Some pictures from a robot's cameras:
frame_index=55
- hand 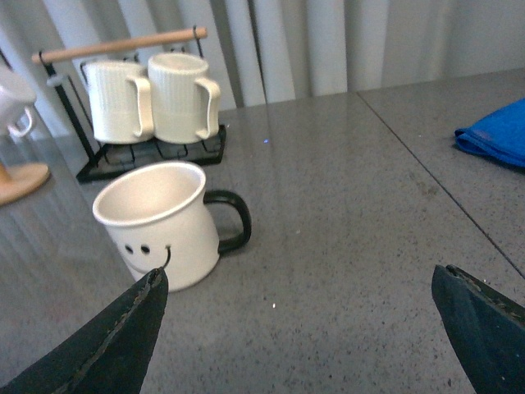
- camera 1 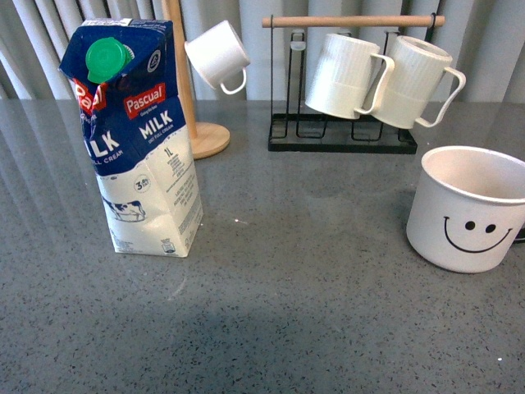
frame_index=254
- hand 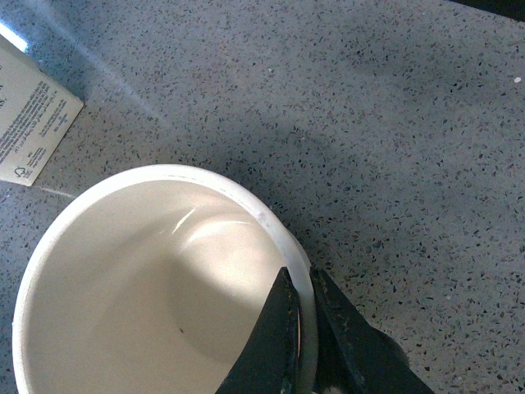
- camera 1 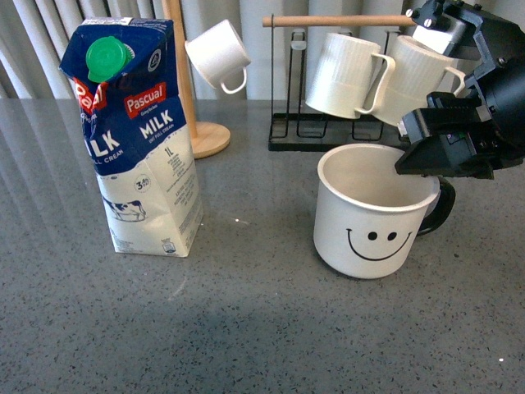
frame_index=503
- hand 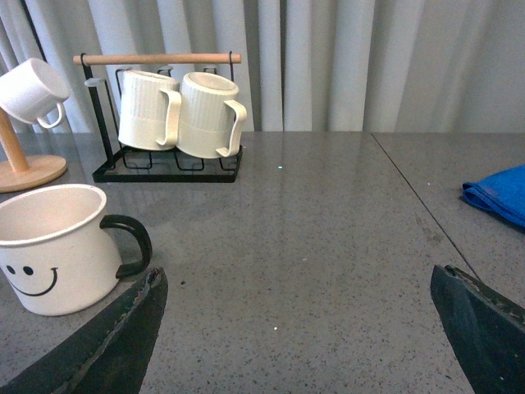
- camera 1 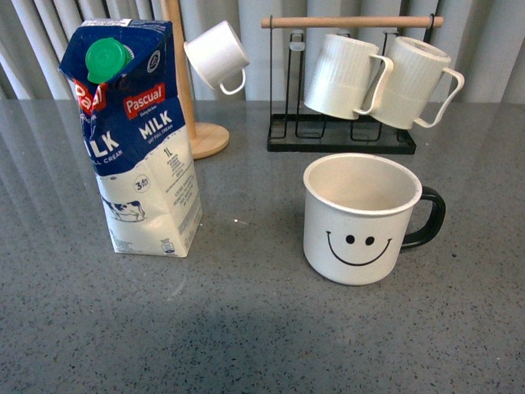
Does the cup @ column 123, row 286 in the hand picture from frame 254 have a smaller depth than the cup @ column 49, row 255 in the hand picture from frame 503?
yes
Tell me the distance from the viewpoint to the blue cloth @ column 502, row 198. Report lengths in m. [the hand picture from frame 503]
0.405 meters
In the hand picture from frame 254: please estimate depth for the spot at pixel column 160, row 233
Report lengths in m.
0.152 meters
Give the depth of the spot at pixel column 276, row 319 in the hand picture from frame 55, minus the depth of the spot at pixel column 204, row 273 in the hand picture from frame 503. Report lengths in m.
-0.073 meters
